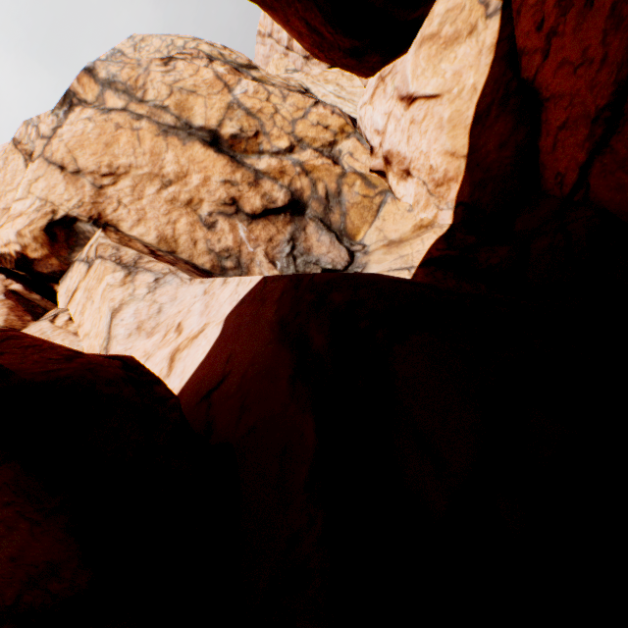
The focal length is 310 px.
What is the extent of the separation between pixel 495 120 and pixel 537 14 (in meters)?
2.77

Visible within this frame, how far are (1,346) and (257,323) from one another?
125 inches

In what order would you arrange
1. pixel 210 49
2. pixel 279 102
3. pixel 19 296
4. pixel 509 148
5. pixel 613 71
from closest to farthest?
pixel 613 71, pixel 509 148, pixel 19 296, pixel 279 102, pixel 210 49

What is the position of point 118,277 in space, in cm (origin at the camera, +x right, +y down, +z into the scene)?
(-679, -128, 1089)

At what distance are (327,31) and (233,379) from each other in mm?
5826

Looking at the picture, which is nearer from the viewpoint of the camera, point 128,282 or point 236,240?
point 128,282

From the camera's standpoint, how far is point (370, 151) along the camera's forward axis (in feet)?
53.2

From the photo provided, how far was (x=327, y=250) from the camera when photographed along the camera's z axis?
16.0m

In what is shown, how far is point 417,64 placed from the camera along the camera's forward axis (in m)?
12.7

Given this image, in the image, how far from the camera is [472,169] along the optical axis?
39.5 feet

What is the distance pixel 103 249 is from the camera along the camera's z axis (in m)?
12.1

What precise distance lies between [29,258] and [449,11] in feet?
65.7

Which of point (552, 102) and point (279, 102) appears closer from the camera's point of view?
point (552, 102)

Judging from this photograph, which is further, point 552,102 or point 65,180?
point 65,180

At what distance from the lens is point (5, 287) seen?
42.8 ft

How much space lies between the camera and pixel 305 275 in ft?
18.1

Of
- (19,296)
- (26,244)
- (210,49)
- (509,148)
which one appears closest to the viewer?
(509,148)

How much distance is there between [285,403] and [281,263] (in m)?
12.1

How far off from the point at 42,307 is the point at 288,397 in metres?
14.6

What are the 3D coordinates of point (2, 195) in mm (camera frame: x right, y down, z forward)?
(-15565, -5907, 15688)

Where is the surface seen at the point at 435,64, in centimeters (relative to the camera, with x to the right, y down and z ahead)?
(475, -978, 1230)

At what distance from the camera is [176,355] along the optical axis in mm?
6539

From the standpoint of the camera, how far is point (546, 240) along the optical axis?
32.2 feet
